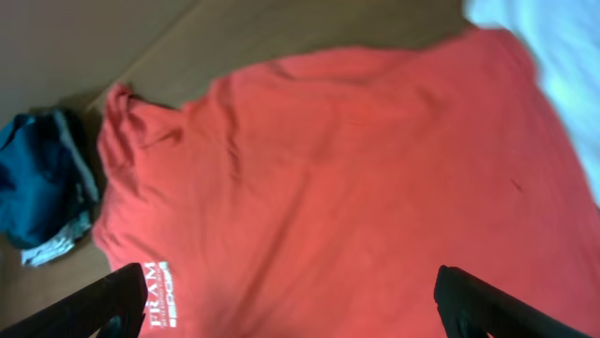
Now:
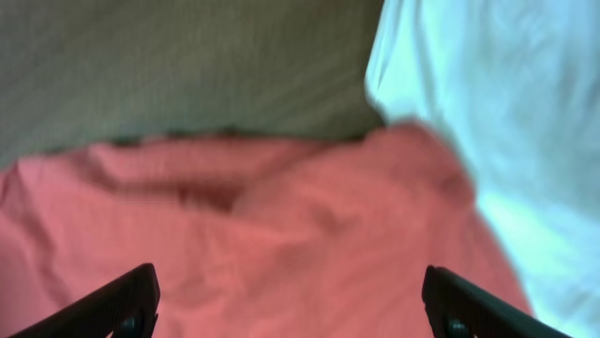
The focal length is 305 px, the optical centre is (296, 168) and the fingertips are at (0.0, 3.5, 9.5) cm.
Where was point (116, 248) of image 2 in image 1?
[277, 126]
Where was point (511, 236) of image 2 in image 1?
[569, 105]
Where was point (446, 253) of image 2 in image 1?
[514, 121]
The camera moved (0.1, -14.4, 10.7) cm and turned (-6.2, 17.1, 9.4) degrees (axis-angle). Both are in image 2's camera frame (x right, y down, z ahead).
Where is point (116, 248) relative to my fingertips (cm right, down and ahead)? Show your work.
Match in image 1: (277, 126)
Lens distortion: small
Without the rotation = (277, 126) rotated by (6.2, -17.1, -9.4) degrees = (169, 99)
Parallax in y = 99 − 248 = -149 px
Pixels from centre = 99 − 168 = -69 px
Depth = (focal length × move down − pixels from centre × move ahead) / parallax = (305 × (-14.4) − (-69) × 10.7) / (-149) = (-4392 − (-738.3)) / (-149) = -3653.7 / (-149) = 24.5 cm
Right of the camera ≈ -14.6 cm
Down from the camera ≈ 6.5 cm
From the fingertips = (right, down, depth) − fingertips = (-14.6, 6.5, 24.5) − (0.0, 3.5, 9.5) = (-14.6, 3.0, 15.0) cm
Would the fingertips close on that exact spot? no
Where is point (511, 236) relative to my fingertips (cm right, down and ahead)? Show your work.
Match in image 1: (569, 105)
Lens distortion: small
Without the rotation = (569, 105) rotated by (6.2, -17.1, -9.4) degrees = (429, 53)
Parallax in y = 53 − 236 = -183 px
Pixels from centre = 53 − 168 = -115 px
Depth = (focal length × move down − pixels from centre × move ahead) / parallax = (305 × (-14.4) − (-115) × 10.7) / (-183) = (-4392 − (-1230.5)) / (-183) = -3161.5 / (-183) = 17.3 cm
Right of the camera = (x − centre x) × depth / focal length = (511 − 296) × 17.3 / 305 = 12.2 cm
Down from the camera = (y − centre y) × depth / focal length = (236 − 168) × 17.3 / 305 = 3.9 cm
From the fingertips = (right, down, depth) − fingertips = (12.2, 3.9, 17.3) − (0.0, 3.5, 9.5) = (12.2, 0.4, 7.8) cm
Would the fingertips close on that exact spot? no
